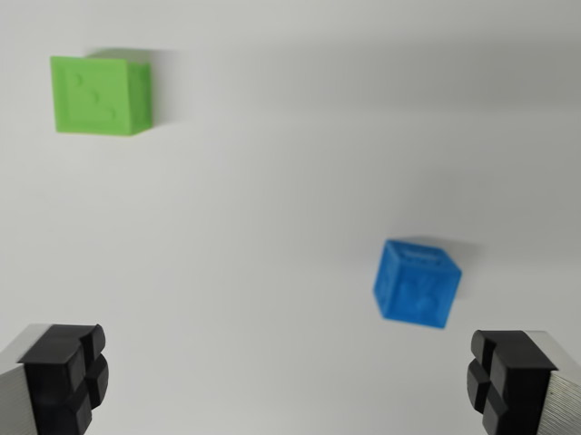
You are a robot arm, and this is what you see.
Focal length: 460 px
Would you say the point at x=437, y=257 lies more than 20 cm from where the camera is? Yes.
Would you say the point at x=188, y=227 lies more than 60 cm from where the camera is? No.
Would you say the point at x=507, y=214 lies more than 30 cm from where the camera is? Yes.
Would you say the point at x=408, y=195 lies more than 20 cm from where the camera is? Yes.
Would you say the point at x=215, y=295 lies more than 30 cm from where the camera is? Yes.
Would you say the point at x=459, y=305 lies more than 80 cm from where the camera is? No.
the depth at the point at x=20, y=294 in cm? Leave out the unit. 43.2
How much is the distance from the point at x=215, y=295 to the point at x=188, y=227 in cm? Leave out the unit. 7.1
